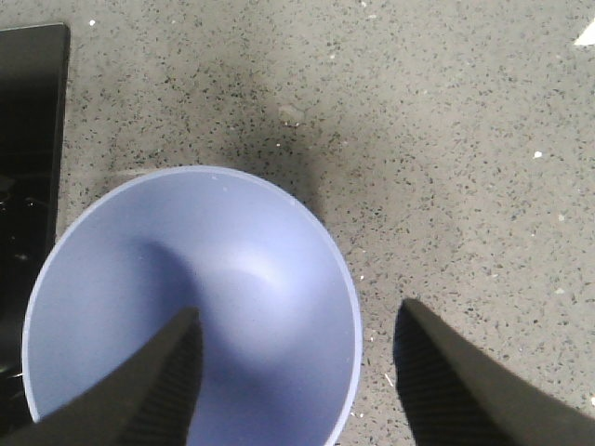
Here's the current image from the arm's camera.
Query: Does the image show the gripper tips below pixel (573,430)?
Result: no
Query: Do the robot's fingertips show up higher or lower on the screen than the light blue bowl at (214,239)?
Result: lower
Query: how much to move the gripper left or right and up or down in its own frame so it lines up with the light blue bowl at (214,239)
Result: left 4.8 cm; down 3.4 cm
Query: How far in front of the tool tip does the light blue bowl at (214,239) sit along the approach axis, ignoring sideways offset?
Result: 14.0 cm
